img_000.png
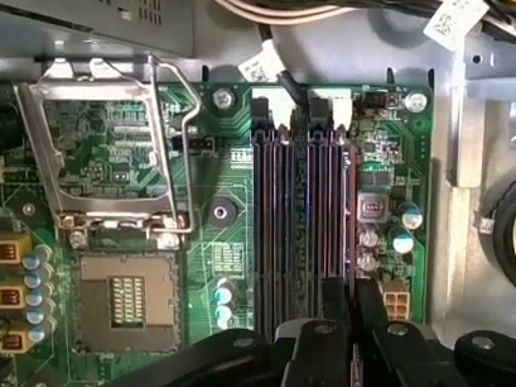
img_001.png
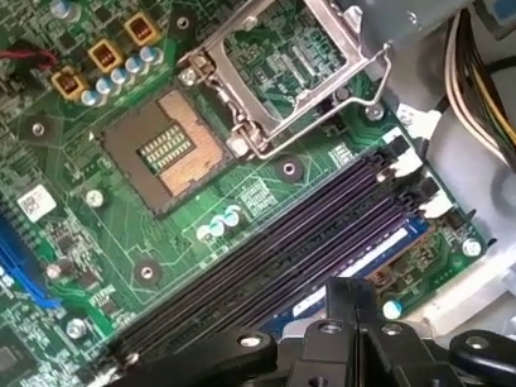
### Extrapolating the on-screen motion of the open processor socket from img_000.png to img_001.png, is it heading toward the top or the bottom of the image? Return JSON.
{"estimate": "the top"}

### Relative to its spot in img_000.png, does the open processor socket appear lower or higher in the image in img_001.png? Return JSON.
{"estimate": "higher"}

